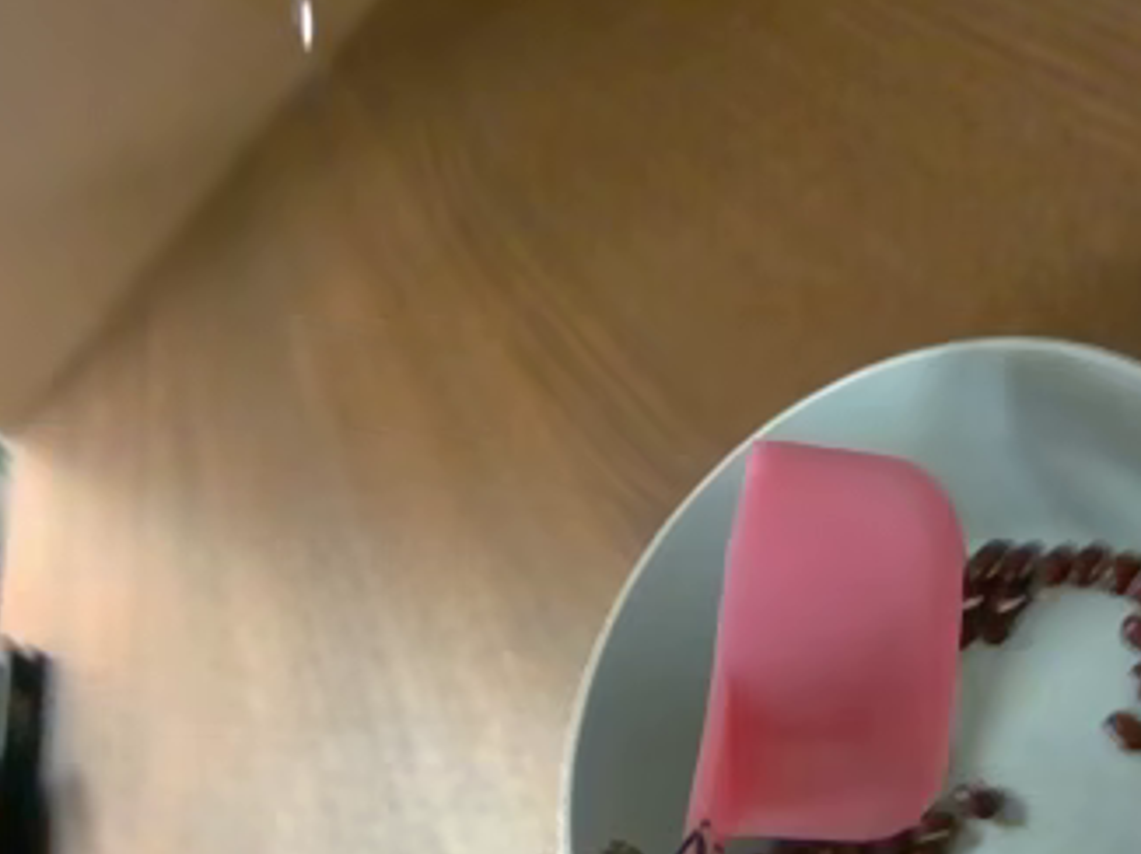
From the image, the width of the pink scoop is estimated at 2.4 centimeters.
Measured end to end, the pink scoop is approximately 3.8 centimeters.
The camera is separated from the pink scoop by 10.5 centimeters.
